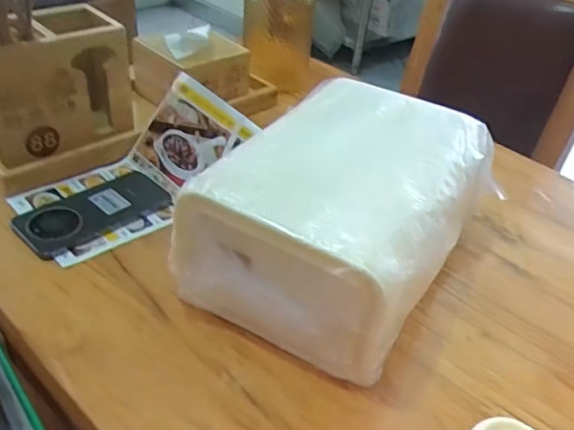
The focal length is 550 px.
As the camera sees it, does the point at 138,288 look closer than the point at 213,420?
No

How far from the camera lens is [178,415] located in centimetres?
43.1

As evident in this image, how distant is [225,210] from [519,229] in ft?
1.390

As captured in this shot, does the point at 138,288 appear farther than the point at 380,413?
Yes

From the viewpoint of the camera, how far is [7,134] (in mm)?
630

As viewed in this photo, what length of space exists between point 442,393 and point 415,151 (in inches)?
8.84

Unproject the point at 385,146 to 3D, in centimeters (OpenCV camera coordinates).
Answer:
(9.6, -6.7, 53.2)

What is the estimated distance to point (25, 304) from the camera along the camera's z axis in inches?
19.97

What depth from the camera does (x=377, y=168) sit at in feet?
1.643

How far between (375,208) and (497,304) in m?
0.214

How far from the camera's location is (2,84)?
58.8 centimetres

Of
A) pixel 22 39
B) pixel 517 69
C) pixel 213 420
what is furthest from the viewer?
pixel 517 69

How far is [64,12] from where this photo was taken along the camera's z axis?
0.659 m

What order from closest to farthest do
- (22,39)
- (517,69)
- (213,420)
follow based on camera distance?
(213,420), (22,39), (517,69)

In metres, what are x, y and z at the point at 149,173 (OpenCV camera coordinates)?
(-0.168, -0.051, 0.677)

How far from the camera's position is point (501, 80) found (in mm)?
1259

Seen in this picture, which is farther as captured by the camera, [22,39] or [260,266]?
[22,39]

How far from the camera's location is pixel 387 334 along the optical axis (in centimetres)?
44.5

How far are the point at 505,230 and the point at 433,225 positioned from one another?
0.260 meters

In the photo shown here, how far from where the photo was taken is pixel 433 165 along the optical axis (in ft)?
1.693

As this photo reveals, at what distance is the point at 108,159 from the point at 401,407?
0.460 metres

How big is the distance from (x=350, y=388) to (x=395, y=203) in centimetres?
16.4

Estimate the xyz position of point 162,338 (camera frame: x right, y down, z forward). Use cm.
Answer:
(-10.9, 10.9, 48.7)
